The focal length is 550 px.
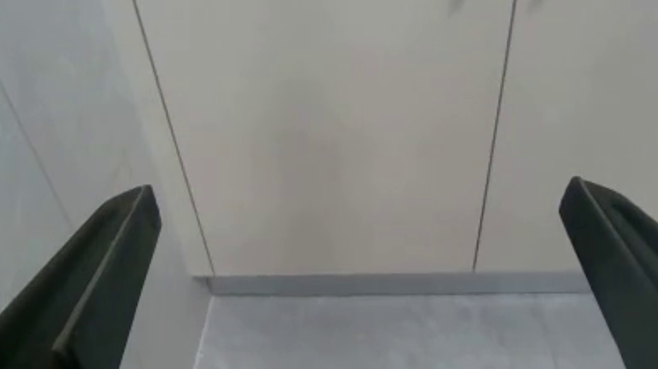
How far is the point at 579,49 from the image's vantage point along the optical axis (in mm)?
554

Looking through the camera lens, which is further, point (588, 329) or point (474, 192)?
point (588, 329)

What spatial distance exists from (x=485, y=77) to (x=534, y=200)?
0.19m

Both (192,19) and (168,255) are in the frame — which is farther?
(168,255)

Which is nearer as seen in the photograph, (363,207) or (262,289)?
(363,207)

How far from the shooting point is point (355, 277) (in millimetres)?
832

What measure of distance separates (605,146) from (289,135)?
0.36 meters

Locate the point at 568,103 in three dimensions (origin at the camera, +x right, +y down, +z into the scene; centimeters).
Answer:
(25.5, -8.6, 59.2)

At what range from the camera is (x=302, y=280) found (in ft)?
2.76

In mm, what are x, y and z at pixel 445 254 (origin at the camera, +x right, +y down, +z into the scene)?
(158, 96, 740)

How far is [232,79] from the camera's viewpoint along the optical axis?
0.59 m

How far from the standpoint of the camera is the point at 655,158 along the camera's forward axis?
0.63m

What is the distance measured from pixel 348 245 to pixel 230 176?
0.603 feet

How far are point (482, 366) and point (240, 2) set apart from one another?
0.57m

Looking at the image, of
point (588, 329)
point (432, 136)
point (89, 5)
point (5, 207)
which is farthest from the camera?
point (588, 329)

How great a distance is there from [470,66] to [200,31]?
0.28m

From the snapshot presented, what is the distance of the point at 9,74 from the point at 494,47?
1.433ft

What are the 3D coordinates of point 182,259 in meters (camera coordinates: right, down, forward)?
(-0.205, 0.104, 0.748)

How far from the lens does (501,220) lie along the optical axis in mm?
697

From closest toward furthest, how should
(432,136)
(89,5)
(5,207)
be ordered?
(5,207), (89,5), (432,136)

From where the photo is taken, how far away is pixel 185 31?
562mm

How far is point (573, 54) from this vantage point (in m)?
0.56

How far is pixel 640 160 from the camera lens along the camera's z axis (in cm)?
63.0
